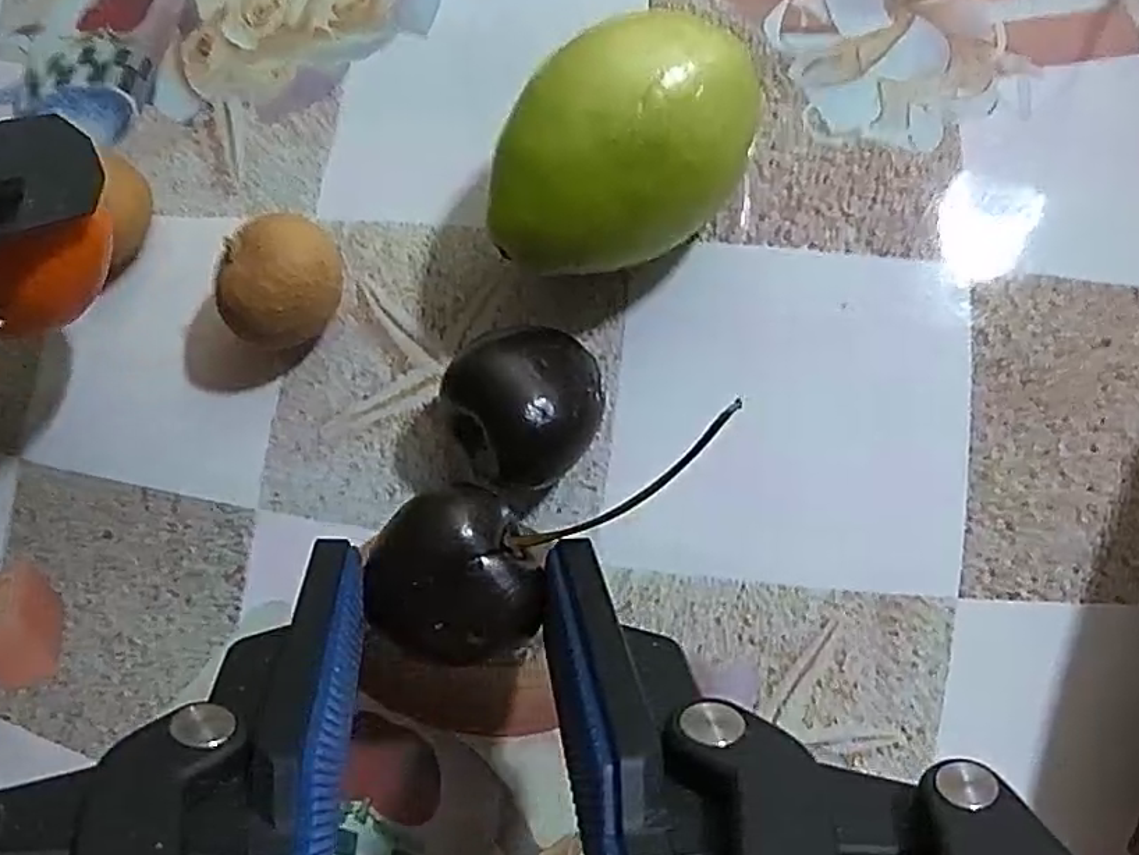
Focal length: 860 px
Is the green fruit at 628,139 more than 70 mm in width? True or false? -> False
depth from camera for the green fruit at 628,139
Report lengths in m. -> 0.129
